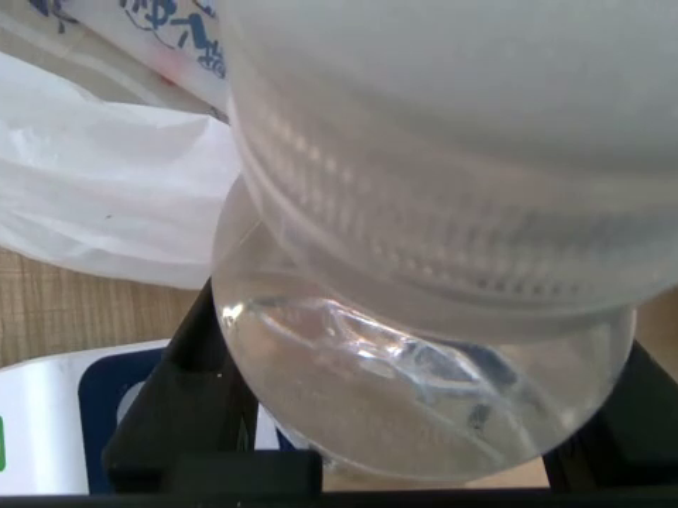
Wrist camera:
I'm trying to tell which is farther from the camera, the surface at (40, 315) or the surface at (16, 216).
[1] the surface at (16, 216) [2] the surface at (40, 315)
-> 2
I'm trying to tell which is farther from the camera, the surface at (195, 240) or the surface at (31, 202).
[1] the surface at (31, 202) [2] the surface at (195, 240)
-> 2
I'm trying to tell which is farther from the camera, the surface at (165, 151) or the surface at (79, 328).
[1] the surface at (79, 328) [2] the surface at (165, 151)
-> 1
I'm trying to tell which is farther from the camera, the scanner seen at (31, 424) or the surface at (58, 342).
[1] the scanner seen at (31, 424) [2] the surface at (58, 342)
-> 2
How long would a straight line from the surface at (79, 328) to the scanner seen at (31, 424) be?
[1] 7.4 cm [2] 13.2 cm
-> 1
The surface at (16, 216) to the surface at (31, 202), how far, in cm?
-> 1.1 cm
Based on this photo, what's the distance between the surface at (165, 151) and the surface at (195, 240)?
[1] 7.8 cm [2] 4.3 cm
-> 2
